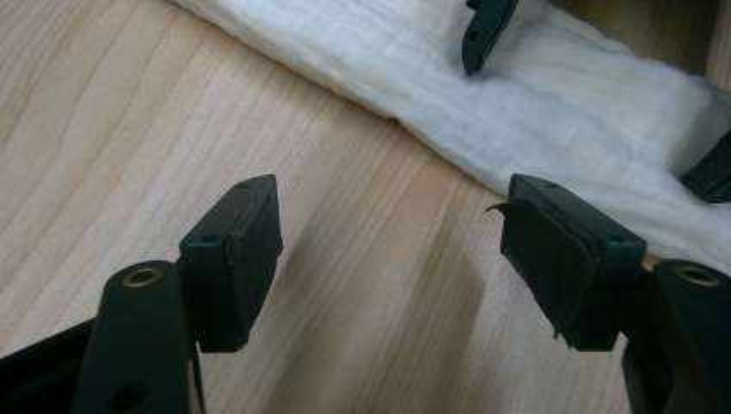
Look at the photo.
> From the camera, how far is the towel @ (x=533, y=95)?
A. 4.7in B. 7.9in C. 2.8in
A. 4.7in
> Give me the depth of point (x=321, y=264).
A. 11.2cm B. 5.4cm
A. 11.2cm
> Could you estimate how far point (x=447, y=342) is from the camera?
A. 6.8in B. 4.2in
B. 4.2in
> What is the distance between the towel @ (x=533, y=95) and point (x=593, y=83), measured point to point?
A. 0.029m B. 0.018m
A. 0.029m
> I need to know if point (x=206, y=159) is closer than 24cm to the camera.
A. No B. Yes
B. Yes
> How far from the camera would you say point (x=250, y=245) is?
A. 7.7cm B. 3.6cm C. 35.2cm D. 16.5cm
A. 7.7cm
